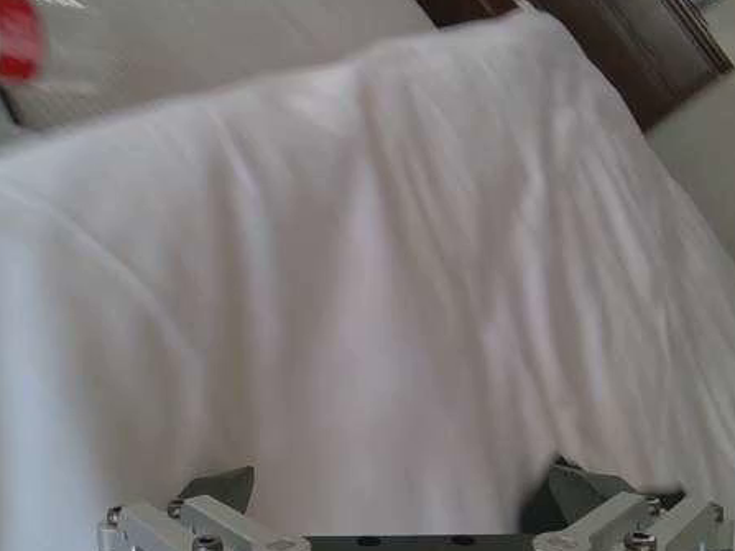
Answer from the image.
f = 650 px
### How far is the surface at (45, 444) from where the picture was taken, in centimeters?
It's 16.1 cm away.

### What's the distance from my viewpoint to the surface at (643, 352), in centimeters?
The depth is 57.9 cm.

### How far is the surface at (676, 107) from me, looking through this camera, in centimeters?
About 278.7 cm.

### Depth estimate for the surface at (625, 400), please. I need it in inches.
Its depth is about 19.7 in.

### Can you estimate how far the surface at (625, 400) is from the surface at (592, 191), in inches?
15.2 in

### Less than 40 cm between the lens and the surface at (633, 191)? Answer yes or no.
No

